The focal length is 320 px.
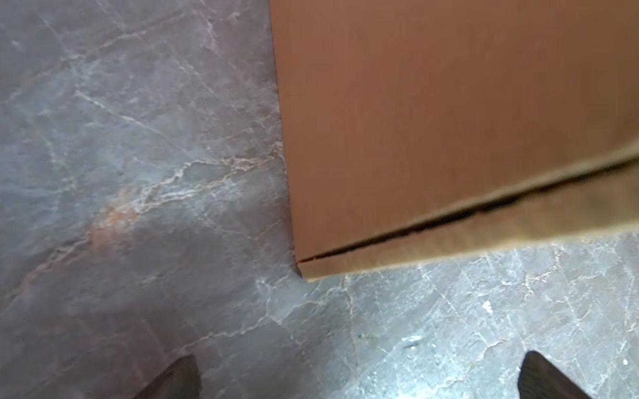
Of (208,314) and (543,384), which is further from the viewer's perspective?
(208,314)

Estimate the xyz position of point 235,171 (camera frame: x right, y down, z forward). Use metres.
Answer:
(-0.033, -0.011, 0.134)

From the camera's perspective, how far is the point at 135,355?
0.368 feet

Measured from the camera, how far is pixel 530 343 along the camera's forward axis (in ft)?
0.531

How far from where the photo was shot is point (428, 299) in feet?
0.487

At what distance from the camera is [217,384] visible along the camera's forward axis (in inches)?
4.60

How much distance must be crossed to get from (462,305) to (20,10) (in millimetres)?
206

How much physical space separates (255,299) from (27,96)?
99 mm

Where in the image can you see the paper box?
[476, 74]

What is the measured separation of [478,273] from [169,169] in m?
0.148

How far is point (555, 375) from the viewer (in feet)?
0.248

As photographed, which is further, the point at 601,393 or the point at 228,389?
the point at 601,393

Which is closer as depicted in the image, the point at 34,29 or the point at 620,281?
the point at 34,29

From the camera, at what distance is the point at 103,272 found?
114mm

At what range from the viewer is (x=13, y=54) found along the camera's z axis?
4.74 inches

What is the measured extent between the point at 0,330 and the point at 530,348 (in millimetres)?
211

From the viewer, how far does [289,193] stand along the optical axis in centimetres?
13.8

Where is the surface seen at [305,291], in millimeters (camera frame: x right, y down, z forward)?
(-5, 34, 132)
